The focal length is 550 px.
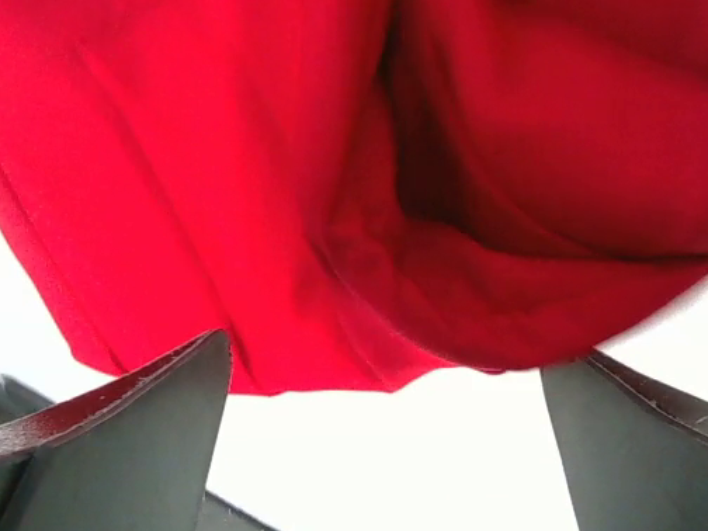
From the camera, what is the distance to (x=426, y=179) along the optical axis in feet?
0.531

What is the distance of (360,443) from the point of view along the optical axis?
0.768ft

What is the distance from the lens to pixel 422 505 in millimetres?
225

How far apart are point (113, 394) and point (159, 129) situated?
0.125 metres

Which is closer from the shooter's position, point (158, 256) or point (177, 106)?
point (177, 106)

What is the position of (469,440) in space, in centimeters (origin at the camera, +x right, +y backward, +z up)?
(4.4, -20.5, -6.7)

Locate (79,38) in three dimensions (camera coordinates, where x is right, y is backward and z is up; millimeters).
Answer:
(-99, -204, 81)

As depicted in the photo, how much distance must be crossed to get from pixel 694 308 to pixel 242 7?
160mm

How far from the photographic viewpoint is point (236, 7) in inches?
6.60

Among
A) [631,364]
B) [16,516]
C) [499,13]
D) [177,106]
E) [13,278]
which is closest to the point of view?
[16,516]

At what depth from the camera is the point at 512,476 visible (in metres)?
0.199

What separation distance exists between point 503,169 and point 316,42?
61mm

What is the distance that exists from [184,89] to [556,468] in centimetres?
18.5

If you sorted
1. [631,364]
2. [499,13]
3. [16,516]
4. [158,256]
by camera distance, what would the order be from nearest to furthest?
[16,516]
[499,13]
[631,364]
[158,256]

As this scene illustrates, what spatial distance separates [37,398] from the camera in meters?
0.361

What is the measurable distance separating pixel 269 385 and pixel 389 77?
13.3 centimetres

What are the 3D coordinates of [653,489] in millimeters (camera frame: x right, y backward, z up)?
(47, -82, -35)

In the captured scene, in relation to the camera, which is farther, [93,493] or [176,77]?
[176,77]

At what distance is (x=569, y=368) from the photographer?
12.3cm

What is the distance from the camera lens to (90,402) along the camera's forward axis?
0.316 ft

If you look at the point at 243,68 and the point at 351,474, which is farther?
the point at 351,474

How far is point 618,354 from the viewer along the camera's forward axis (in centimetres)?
16.8
